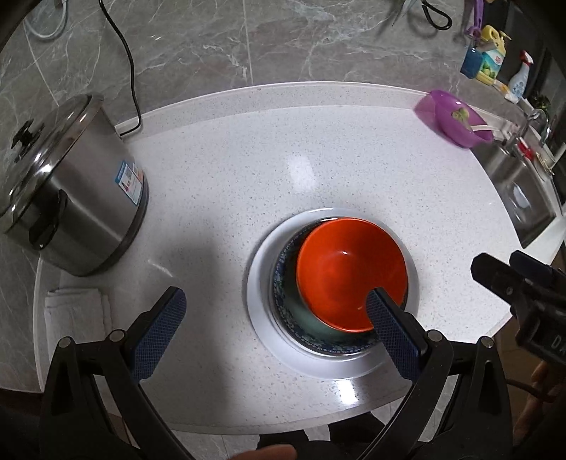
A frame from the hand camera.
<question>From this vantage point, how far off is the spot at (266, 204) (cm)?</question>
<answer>around 32.7 centimetres</answer>
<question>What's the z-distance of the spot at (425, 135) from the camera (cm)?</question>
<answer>around 41.4 centimetres</answer>
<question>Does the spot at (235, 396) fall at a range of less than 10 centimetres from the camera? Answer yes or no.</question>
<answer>no</answer>
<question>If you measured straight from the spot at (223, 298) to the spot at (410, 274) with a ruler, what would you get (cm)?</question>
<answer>around 26.4 centimetres</answer>
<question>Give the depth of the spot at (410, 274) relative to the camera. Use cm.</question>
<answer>around 26.9 centimetres</answer>
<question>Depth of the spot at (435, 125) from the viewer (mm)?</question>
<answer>around 443 millimetres</answer>
